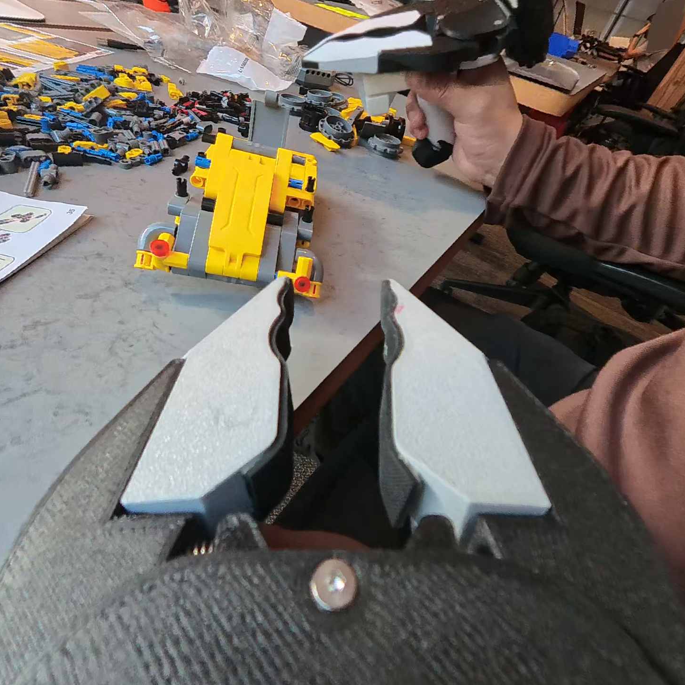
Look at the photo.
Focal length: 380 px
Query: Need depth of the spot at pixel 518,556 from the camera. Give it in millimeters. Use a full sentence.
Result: The distance from the camera to the spot at pixel 518,556 is 59 millimetres.
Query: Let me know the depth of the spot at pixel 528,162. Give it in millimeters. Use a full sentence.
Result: The spot at pixel 528,162 has a depth from the camera of 330 millimetres.
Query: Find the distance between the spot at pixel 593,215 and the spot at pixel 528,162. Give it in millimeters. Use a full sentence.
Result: Measured in 3D, the distance from the spot at pixel 593,215 to the spot at pixel 528,162 is 77 millimetres.
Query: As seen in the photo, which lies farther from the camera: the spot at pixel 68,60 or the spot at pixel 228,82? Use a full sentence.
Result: Out of the spot at pixel 68,60 and the spot at pixel 228,82, the one further from the camera is the spot at pixel 228,82.
